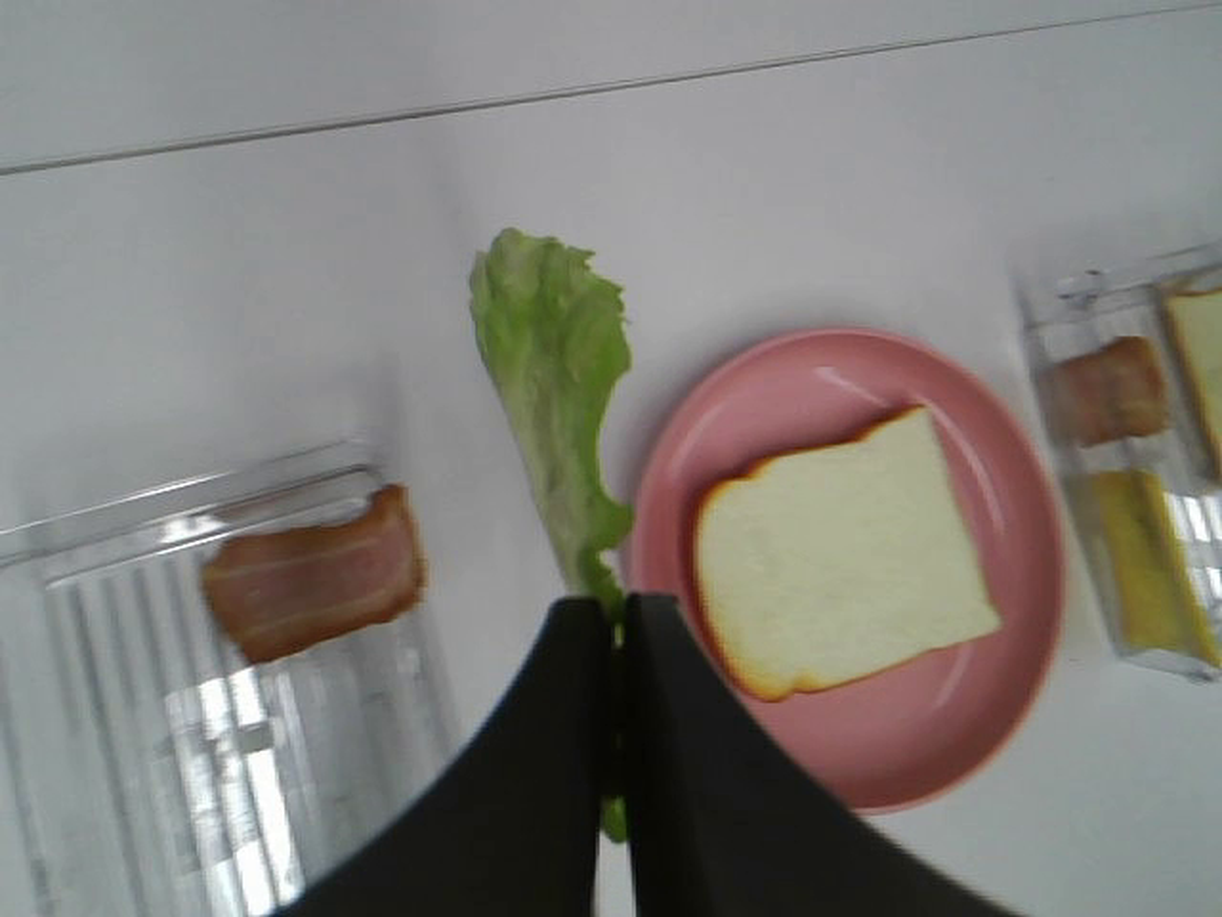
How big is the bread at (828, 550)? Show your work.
Physical span: about 9.9 cm
Edges: (795, 453), (870, 672)
Span in the image = sqrt((870 - 795)^2 + (672 - 453)^2) = 231 px
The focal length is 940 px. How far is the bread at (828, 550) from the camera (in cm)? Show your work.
Distance from the camera = focal length * physical span / span in the image = 940 * 9.9 / 231 = 40.3 cm
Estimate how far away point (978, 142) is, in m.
0.50
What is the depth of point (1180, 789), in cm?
46.8
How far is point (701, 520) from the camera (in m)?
0.40
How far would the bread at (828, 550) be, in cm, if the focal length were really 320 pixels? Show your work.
Distance from the camera = focal length * physical span / span in the image = 320 * 9.9 / 231 = 13.7 cm
